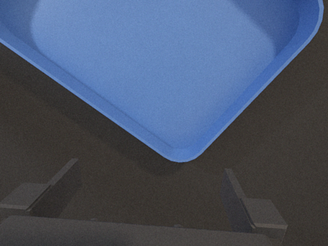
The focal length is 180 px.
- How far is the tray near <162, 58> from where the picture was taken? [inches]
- Roughly 8.5 in from the viewpoint.
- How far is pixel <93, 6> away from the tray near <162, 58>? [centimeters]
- Somewhere around 9.4 cm.
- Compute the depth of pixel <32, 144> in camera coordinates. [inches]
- About 10.5 in from the camera.
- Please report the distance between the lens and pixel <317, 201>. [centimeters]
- That's 27.5 cm.
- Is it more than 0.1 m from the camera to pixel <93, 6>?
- Yes.
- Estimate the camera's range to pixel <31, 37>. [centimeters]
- 21.6 cm, roughly.
